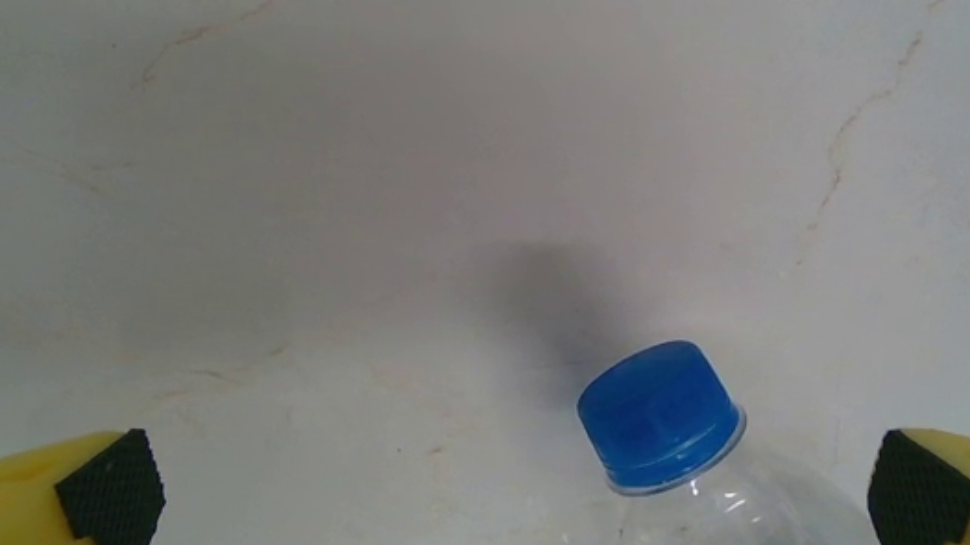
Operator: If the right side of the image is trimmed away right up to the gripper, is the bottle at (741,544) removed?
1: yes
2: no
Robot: 1
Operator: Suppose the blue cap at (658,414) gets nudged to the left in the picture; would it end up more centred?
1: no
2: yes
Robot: 2
